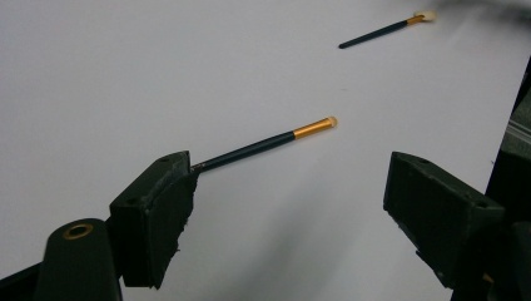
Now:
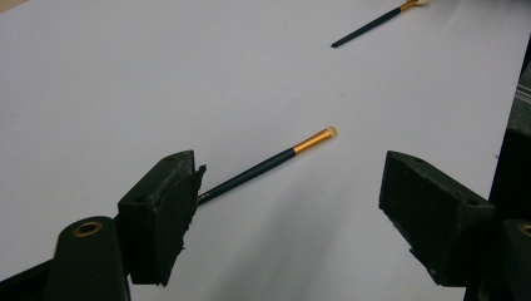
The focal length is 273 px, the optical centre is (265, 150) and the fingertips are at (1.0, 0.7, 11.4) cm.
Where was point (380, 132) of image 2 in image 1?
[380, 127]
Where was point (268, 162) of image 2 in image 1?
[267, 141]
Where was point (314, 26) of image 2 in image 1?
[323, 28]
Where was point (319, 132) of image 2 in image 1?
[320, 120]
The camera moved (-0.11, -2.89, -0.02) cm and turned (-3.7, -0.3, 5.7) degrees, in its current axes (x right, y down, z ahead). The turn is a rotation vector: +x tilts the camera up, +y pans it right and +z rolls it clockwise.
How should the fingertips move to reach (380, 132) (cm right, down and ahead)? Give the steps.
In image 1: (380, 127)
Lens distortion: small
With the camera's turn undone = (380, 127) rotated by (3.7, 0.3, -5.7) degrees = (379, 98)
Parallax in y = 98 - 132 = -34 px
Pixels from centre = 98 - 150 = -52 px
Depth = (focal length * move down - pixels from centre * move ahead) / parallax = (273 * (-2.89) - (-52) * (-0.02)) / (-34) = (-788.97 - 1.04) / (-34) = -790.01 / (-34) = 23.2 cm
Right of the camera = (x - centre x) * depth / focal length = (380 - 265) * 23.2 / 273 = 9.8 cm
Down from the camera = (y - centre y) * depth / focal length = (132 - 150) * 23.2 / 273 = -1.5 cm
From the fingertips = (right, down, depth) - fingertips = (9.8, -1.5, 23.2) - (1.0, 0.7, 11.4) = (8.8, -2.2, 11.8) cm
Between the fingers? no
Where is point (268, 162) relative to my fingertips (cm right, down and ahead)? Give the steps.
In image 1: (267, 141)
Lens distortion: small
With the camera's turn undone = (267, 141) rotated by (3.7, 0.3, -5.7) degrees = (267, 123)
Parallax in y = 123 - 162 = -39 px
Pixels from centre = 123 - 150 = -27 px
Depth = (focal length * move down - pixels from centre * move ahead) / parallax = (273 * (-2.89) - (-27) * (-0.02)) / (-39) = (-788.97 - 0.54) / (-39) = -789.51 / (-39) = 20.2 cm
Right of the camera = (x - centre x) * depth / focal length = (268 - 265) * 20.2 / 273 = 0.2 cm
Down from the camera = (y - centre y) * depth / focal length = (162 - 150) * 20.2 / 273 = 0.9 cm
From the fingertips = (right, down, depth) - fingertips = (0.2, 0.9, 20.2) - (1.0, 0.7, 11.4) = (-0.8, 0.2, 8.8) cm
Between the fingers? no
